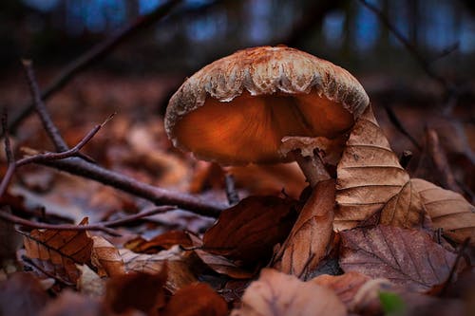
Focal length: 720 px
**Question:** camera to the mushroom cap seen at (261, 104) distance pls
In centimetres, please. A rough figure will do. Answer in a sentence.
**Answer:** The mushroom cap seen at (261, 104) is at a depth of 40 cm.

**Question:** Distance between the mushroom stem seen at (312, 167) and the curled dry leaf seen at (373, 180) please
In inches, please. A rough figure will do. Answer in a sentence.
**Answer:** Going straight from the mushroom stem seen at (312, 167) to the curled dry leaf seen at (373, 180) covers 2 in.

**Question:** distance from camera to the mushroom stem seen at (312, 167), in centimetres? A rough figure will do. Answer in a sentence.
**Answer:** The mushroom stem seen at (312, 167) sits 38 cm from the camera.

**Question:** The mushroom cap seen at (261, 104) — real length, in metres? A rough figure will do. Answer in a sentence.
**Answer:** The maximum extent of the mushroom cap seen at (261, 104) is roughly 0.10 m.

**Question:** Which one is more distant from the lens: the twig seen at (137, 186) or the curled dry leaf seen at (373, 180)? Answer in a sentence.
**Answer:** Of the twig seen at (137, 186) and the curled dry leaf seen at (373, 180), the one farther from the camera is the twig.

